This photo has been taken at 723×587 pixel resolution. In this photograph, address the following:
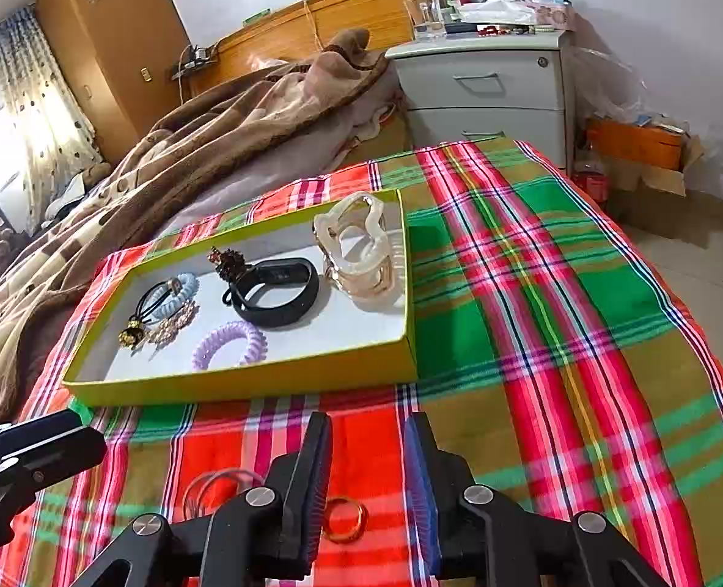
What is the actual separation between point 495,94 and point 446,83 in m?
0.117

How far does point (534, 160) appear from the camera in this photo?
0.323 meters

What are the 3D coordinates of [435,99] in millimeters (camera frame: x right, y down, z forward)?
(172, -465, 798)

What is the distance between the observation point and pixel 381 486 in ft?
0.490

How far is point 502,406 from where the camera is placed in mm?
161

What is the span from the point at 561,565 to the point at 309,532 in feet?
0.179

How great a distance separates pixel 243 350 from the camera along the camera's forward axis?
235 mm

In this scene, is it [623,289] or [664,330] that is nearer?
[664,330]

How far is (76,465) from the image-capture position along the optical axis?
0.380ft

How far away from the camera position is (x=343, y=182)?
1.235 feet

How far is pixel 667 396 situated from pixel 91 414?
388 millimetres

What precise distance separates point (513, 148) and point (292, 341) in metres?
0.299

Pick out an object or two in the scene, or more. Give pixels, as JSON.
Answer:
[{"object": "small amber-gold ring", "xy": [348, 519]}]

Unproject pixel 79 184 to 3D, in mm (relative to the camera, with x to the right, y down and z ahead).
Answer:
(-1797, -754, 1847)

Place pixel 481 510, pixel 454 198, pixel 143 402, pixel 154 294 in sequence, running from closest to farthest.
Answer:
pixel 481 510 → pixel 143 402 → pixel 454 198 → pixel 154 294

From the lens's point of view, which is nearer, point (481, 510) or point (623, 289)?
point (481, 510)

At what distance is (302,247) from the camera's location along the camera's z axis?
31.2 centimetres

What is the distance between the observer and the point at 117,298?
0.312 metres
